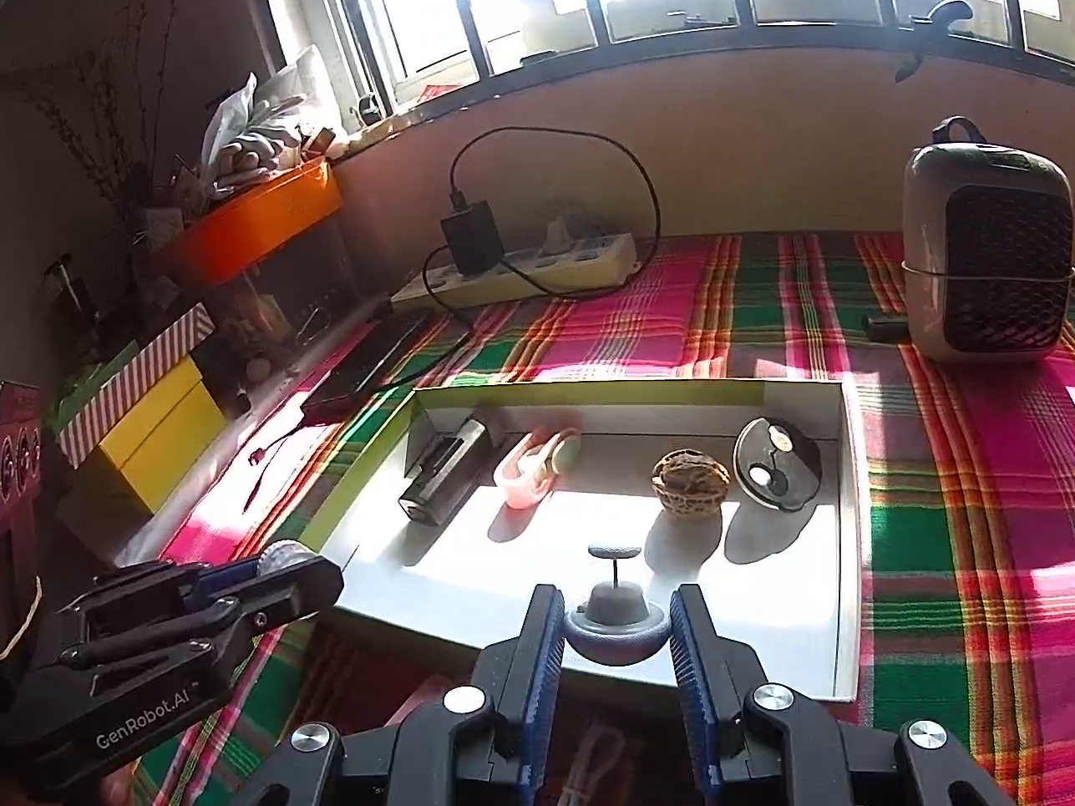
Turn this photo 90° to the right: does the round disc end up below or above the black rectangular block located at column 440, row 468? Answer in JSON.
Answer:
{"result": "below"}
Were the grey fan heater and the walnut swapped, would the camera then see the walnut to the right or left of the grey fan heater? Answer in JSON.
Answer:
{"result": "right"}
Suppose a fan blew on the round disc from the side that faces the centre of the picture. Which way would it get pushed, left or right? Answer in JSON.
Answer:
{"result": "right"}
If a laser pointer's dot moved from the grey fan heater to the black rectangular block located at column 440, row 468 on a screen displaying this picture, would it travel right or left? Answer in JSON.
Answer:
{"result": "left"}
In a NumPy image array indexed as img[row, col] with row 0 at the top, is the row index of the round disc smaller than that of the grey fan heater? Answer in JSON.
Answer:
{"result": "no"}
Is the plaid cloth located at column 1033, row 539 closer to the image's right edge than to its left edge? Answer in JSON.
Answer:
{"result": "yes"}
